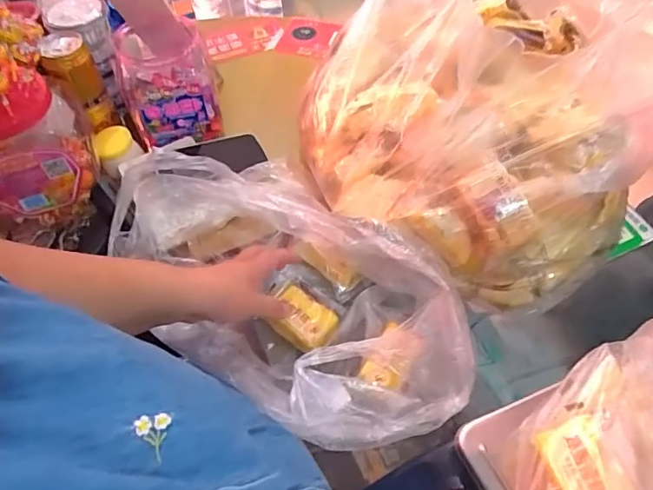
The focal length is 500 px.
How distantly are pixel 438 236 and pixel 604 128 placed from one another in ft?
0.675

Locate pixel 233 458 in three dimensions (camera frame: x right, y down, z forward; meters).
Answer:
(-0.054, 0.123, 0.289)

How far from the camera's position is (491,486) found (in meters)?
0.403

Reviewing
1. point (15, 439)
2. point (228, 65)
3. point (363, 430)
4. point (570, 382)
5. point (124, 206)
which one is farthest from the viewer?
point (228, 65)

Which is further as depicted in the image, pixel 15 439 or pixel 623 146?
pixel 623 146

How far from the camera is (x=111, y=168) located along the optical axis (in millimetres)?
746

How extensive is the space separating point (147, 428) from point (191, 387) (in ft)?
0.142

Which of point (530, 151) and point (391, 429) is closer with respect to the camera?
point (391, 429)

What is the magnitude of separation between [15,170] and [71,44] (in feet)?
0.639

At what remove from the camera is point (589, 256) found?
584 millimetres

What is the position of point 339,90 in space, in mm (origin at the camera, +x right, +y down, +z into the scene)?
(16, -184, 598)

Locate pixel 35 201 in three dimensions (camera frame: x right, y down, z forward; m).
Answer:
(-0.387, -0.058, 0.664)

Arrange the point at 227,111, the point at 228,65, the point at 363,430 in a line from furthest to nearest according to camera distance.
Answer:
the point at 227,111 → the point at 228,65 → the point at 363,430

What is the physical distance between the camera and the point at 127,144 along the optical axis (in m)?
0.762

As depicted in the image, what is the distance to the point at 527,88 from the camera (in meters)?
0.536

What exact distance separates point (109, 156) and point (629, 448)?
73.1 centimetres

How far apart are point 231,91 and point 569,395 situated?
888 millimetres

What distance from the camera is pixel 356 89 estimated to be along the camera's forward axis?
1.919ft

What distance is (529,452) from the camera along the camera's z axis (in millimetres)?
389

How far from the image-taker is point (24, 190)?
2.127 feet

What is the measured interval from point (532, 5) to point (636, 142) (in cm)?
32.9

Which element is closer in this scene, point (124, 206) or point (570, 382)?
point (570, 382)

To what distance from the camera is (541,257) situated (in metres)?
0.545
